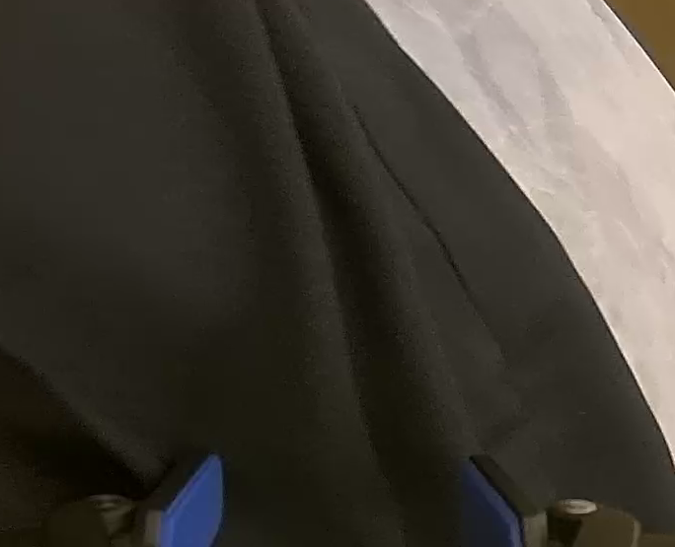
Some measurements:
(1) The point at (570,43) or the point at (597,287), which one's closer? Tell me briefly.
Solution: Looks like the point at (597,287).
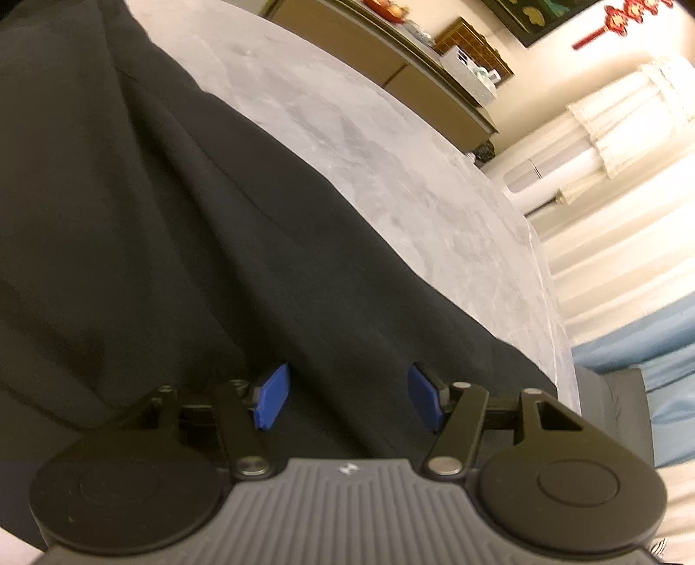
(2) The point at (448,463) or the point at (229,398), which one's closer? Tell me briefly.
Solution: Looks like the point at (448,463).
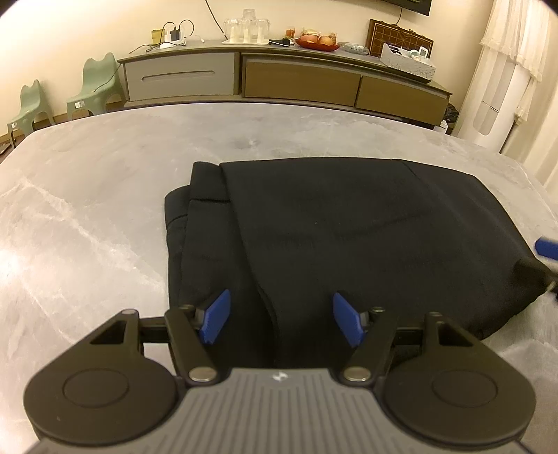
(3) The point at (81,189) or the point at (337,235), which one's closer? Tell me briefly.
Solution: Looks like the point at (337,235).
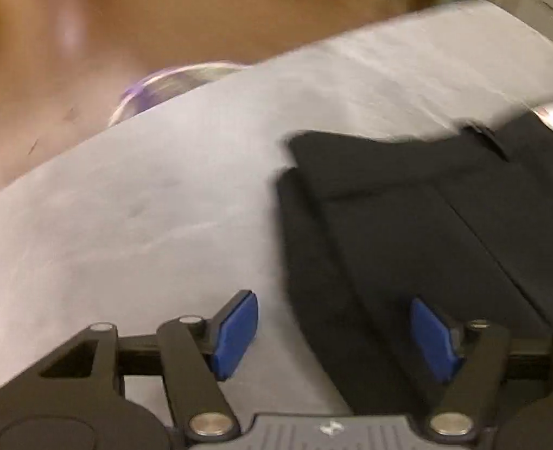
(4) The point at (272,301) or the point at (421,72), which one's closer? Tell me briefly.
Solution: Looks like the point at (272,301).
